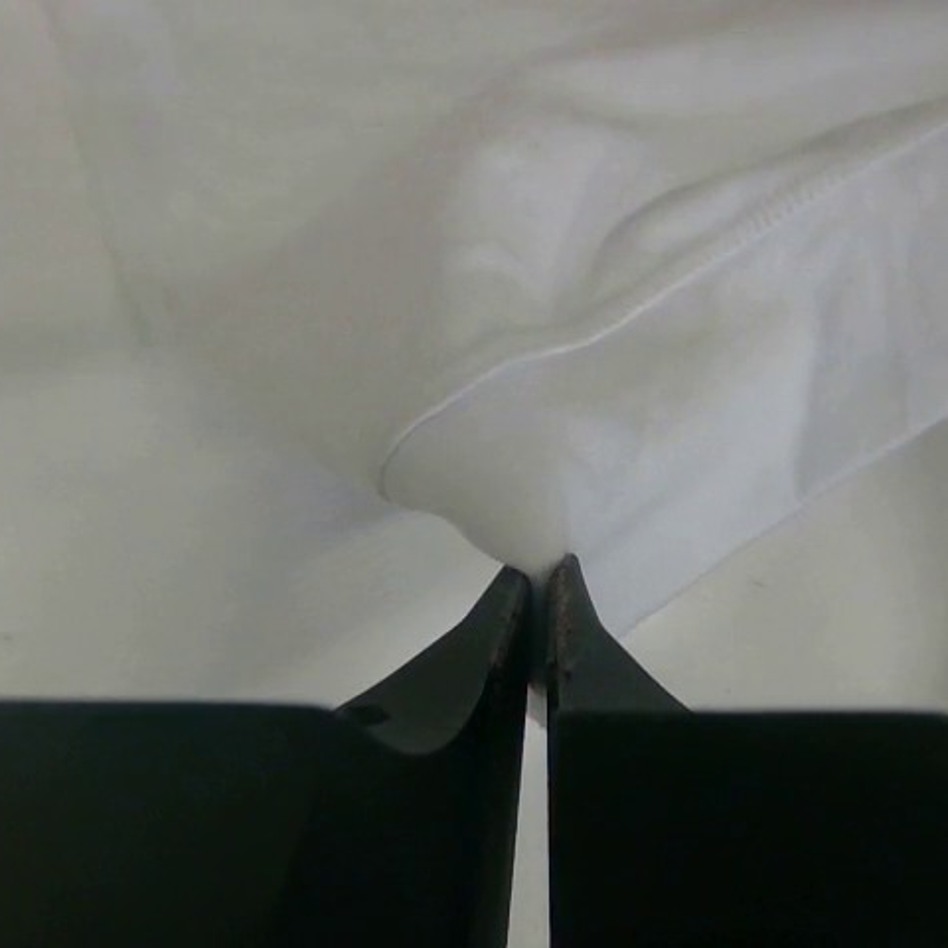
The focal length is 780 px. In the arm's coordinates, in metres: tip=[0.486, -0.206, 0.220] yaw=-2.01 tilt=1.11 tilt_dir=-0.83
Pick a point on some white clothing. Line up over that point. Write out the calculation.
White clothing: at (771, 297)
Going straight down, the gripper lands at: (248, 558)
Error right in the image ≈ 0.067 m
Error up in the image ≈ 0.067 m
Image right, in the arm's axes = (cos(yaw), sin(yaw)) = (cos(-2.01), sin(-2.01)) = (-0.425, -0.905)
Image up, in the arm's axes = (-sin(yaw), cos(yaw)) = (0.905, -0.425)
Move = error right × image right + error up × image up = 0.067 × (-0.425, -0.905) + 0.067 × (0.905, -0.425) = (0.032, -0.089) m
Target = tip + move = (0.486, -0.206) + (0.032, -0.089) = (0.518, -0.295) m
Length of the move = √(0.032² + (-0.089)²) = 0.095 m
Lined up before the move (within 0.02 m)? 0.095 ≥ 0.02, so no
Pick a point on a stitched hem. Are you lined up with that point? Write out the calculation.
Stitched hem: at (731, 245)
Going straight down, the gripper lands at: (248, 558)
Error right in the image ≈ 0.059 m
Error up in the image ≈ 0.080 m
Image right, in the arm's axes = (cos(yaw), sin(yaw)) = (cos(-2.01), sin(-2.01)) = (-0.425, -0.905)
Image up, in the arm's axes = (-sin(yaw), cos(yaw)) = (0.905, -0.425)
Move = error right × image right + error up × image up = 0.059 × (-0.425, -0.905) + 0.080 × (0.905, -0.425) = (0.047, -0.087) m
Target = tip + move = (0.486, -0.206) + (0.047, -0.087) = (0.533, -0.293) m
Length of the move = √(0.047² + (-0.087)²) = 0.099 m
Lined up (within 0.02 m)? 0.099 ≥ 0.02, so no
